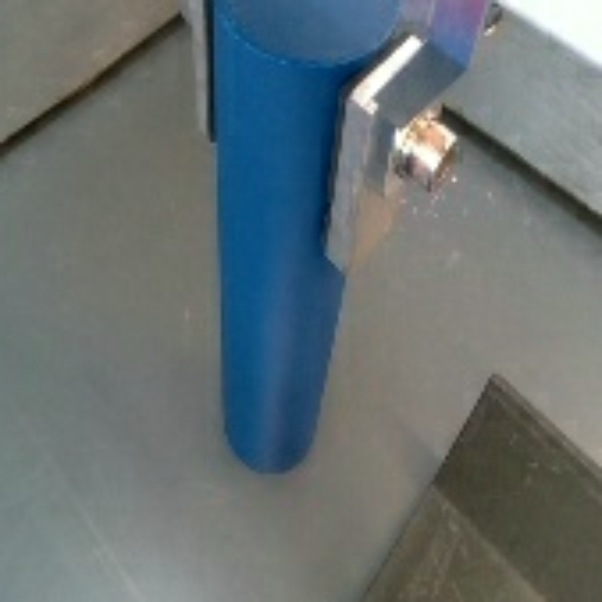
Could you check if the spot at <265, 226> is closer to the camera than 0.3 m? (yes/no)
Yes.
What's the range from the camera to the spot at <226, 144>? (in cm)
13.9 cm.
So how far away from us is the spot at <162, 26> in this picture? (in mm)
That's 345 mm.
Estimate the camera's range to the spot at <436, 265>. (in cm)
Maybe 28.4 cm.
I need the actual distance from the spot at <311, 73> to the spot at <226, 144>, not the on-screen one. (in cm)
Close to 3.3 cm.
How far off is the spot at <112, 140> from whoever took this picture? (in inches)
It's roughly 12.0 in from the lens.
